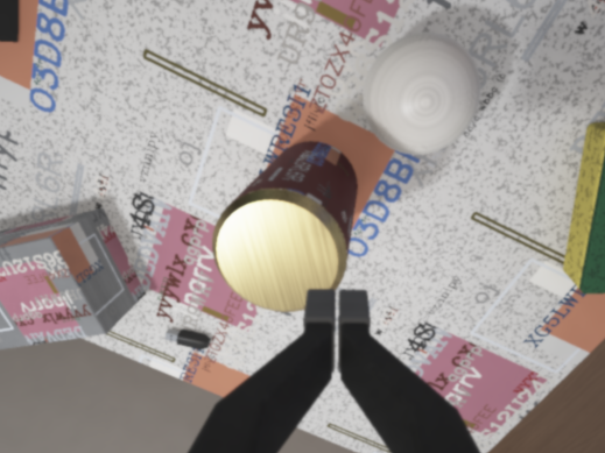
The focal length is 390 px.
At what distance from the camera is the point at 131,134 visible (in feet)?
1.007

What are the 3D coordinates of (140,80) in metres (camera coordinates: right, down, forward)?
(-0.113, -0.102, 0.290)

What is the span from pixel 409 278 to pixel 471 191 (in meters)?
0.084

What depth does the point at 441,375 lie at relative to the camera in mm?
345

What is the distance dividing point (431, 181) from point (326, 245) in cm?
13.7

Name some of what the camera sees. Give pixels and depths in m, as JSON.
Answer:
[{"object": "can", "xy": [289, 228], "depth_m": 0.179}, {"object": "box", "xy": [47, 281], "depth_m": 0.298}, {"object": "plug", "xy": [189, 338], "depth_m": 0.361}, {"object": "ball", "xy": [421, 93], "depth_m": 0.199}]

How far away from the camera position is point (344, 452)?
70.0 cm

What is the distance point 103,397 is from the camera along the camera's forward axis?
628mm

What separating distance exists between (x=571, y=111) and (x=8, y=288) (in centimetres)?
41.5

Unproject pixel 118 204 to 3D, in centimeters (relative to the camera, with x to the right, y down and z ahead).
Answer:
(-14.9, -1.7, 33.2)

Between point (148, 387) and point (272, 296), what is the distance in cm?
58.6

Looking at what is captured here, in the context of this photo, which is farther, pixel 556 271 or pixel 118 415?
pixel 118 415

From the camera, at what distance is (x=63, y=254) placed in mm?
289

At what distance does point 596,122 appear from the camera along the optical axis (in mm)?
243

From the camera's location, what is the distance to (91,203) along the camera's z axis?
1.103ft

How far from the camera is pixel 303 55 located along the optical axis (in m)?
0.264
